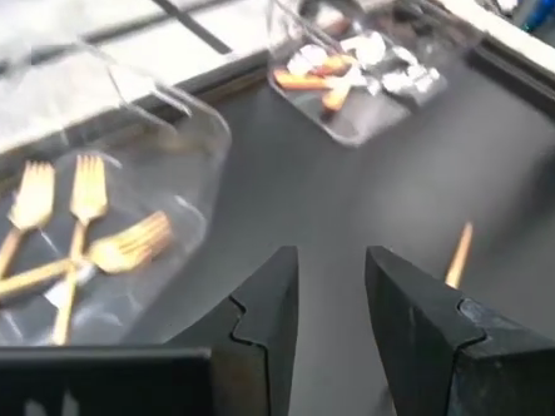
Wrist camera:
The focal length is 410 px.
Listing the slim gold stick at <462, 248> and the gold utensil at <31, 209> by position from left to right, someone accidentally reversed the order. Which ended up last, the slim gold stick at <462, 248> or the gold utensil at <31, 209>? the gold utensil
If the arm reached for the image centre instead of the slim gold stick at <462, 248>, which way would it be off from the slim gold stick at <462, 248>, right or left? left
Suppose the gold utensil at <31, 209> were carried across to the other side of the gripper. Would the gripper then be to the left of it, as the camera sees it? yes
